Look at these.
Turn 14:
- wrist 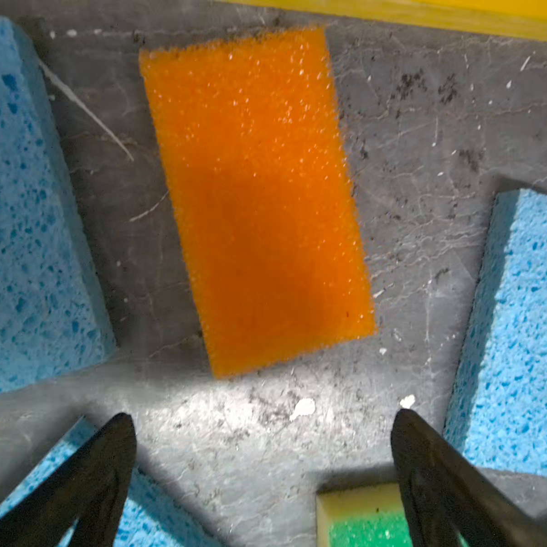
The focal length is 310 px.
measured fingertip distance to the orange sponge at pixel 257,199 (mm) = 75
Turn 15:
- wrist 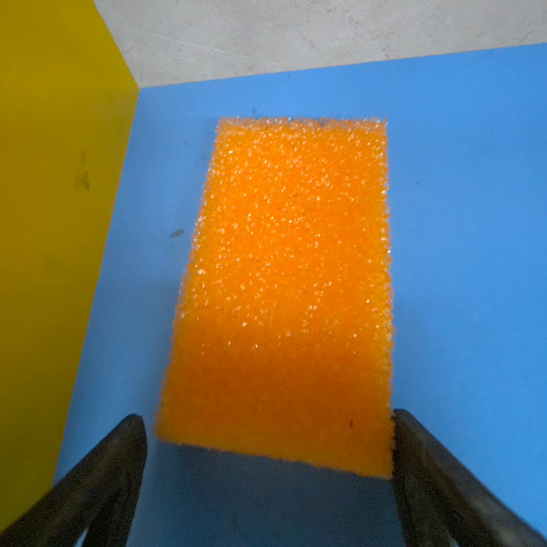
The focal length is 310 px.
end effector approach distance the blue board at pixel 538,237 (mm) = 45
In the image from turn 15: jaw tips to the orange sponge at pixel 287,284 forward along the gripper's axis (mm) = 27
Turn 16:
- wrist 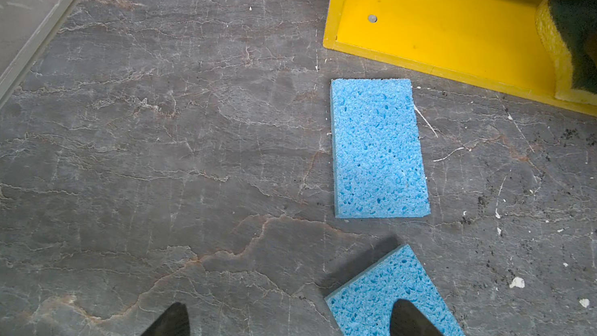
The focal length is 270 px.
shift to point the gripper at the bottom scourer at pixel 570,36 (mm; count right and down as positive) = (+262, -77)
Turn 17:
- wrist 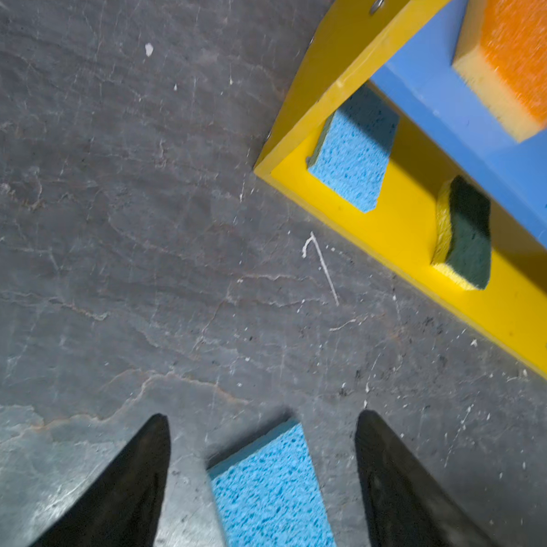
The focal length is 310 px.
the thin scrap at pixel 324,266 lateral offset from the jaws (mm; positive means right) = +61
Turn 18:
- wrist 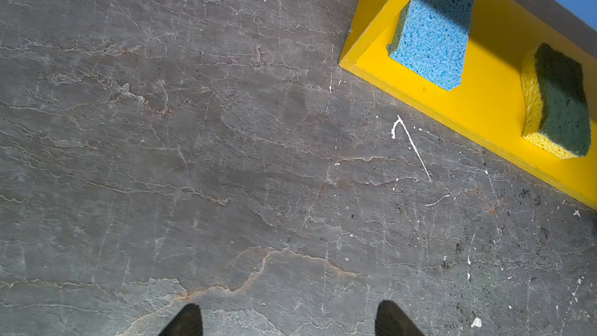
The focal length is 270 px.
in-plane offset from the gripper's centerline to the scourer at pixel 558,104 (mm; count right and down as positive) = (+296, -13)
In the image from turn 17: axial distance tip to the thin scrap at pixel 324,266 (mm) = 198
